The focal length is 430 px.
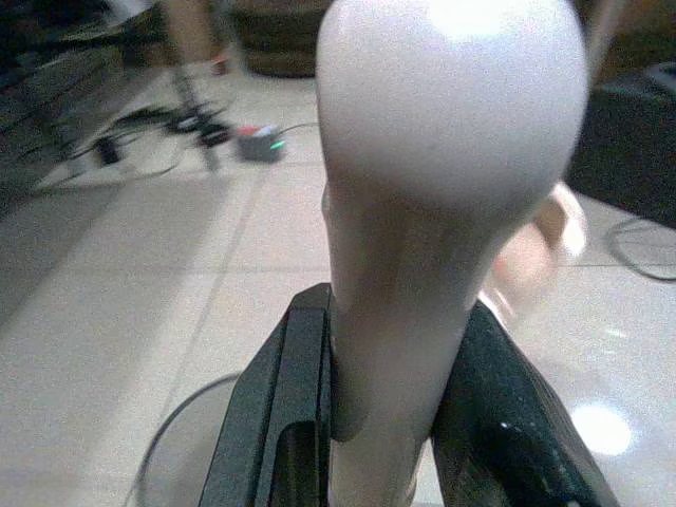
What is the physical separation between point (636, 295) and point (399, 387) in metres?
1.008

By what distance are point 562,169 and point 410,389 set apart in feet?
0.128

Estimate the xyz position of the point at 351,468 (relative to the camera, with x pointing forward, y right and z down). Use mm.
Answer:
(79, 2, 40)

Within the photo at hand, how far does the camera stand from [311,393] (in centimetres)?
6.0

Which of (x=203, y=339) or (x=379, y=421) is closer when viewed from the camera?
(x=379, y=421)

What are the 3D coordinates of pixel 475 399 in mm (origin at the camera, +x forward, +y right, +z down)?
(60, 19, 21)

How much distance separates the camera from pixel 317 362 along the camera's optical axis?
6.5 centimetres

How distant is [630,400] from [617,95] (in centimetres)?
64.4

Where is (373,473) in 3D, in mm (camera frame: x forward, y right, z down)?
(80, 6, 42)

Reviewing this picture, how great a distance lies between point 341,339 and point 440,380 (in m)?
0.017

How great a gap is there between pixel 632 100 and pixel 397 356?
1110 millimetres

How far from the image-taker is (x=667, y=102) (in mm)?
868

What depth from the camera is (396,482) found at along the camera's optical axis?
0.087 meters

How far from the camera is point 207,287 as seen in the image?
1006 mm

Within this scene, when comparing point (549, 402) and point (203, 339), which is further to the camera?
point (203, 339)

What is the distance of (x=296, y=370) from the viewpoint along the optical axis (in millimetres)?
64

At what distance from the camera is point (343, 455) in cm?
7.7

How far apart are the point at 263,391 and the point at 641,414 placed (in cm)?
87.1

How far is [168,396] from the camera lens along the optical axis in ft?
2.710

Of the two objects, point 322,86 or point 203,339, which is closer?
point 322,86

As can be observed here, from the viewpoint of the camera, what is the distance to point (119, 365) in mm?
888
